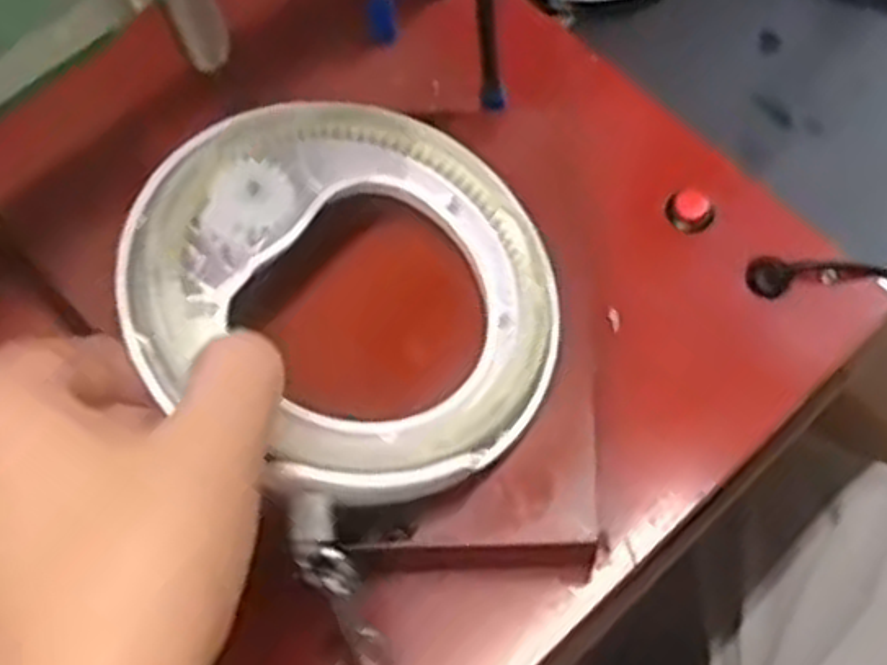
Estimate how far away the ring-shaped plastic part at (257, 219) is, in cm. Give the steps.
Endpoints: (115, 302), (560, 302)
True span: about 13.9 cm
Span in the image = 560 - 115 = 445 px
Focal length: about 1110 px
Depth = focal length * true span / span in the image = 1110 * 13.9 / 445 = 34.7 cm
